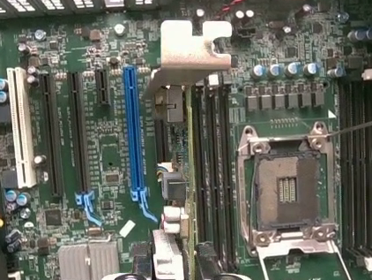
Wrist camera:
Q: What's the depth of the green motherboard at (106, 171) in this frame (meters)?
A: 0.259m
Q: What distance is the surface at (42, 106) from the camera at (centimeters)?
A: 24.8cm
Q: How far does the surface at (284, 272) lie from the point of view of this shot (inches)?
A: 11.2in
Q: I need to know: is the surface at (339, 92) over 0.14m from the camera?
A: yes
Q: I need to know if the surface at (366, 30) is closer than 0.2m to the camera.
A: no
